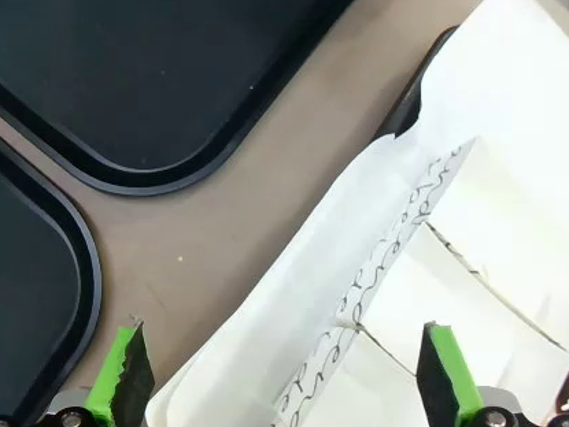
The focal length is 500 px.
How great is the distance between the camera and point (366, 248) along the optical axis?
224mm

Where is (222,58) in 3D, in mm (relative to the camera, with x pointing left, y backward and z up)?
(35, -269, 88)

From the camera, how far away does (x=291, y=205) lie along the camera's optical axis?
264 millimetres

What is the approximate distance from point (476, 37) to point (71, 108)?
24.0 cm

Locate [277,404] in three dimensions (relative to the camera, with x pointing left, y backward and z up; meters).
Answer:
(0.003, -0.203, -0.082)

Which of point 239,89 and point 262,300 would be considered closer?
point 262,300

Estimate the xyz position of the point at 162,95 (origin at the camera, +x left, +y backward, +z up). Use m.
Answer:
(0.066, -0.260, 0.065)

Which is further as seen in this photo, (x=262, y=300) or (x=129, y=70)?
(x=129, y=70)

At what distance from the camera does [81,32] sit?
25.8 centimetres

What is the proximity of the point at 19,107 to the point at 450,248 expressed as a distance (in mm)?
237

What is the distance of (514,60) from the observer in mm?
279

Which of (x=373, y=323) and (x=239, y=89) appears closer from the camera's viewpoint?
(x=373, y=323)

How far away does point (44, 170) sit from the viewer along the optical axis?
0.800 ft

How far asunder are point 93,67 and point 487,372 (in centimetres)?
26.0

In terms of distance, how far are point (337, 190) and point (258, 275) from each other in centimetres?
6.3

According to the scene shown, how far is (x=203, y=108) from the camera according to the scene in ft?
0.86

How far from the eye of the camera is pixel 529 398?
21.6cm

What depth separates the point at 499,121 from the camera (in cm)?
27.2

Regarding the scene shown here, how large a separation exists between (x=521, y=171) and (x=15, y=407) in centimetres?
31.3

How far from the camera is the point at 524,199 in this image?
0.23 meters

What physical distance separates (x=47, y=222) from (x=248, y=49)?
14.7cm
